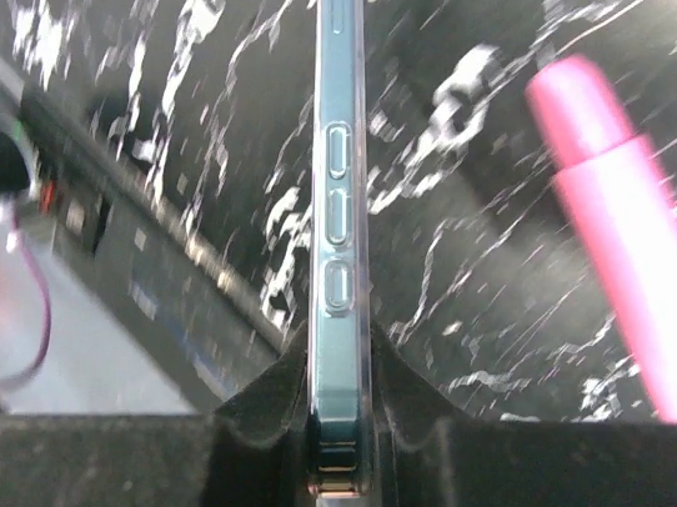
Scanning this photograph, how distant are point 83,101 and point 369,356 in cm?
36.7

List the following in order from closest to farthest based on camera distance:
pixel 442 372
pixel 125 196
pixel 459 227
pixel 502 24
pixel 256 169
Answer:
pixel 502 24, pixel 459 227, pixel 442 372, pixel 256 169, pixel 125 196

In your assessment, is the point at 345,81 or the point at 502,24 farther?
the point at 502,24

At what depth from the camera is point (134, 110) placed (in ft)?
1.106

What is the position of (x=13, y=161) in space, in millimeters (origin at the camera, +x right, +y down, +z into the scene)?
(-262, -74, 398)

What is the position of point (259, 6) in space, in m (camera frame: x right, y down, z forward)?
(-0.041, -0.128, 0.256)

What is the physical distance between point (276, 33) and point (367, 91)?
6.1 cm

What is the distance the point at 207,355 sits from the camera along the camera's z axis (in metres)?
0.381

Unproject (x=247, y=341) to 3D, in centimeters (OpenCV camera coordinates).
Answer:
(-6.5, 6.3, 35.2)

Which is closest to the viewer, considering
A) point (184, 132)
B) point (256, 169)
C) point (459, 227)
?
point (459, 227)

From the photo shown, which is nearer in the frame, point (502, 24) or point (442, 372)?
point (502, 24)

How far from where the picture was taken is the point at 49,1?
1.153ft

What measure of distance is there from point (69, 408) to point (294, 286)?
42.7 centimetres

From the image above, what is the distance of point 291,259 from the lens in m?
0.298

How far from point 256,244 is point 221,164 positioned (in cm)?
5.4

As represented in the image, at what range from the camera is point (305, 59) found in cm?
25.0

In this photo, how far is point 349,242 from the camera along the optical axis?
9.1 centimetres

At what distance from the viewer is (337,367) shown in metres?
0.083

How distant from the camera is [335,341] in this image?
85mm

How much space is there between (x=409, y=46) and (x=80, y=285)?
384 mm

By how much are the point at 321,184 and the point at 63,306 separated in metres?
0.488

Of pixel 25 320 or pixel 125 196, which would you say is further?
pixel 25 320

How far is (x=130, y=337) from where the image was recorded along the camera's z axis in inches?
17.19
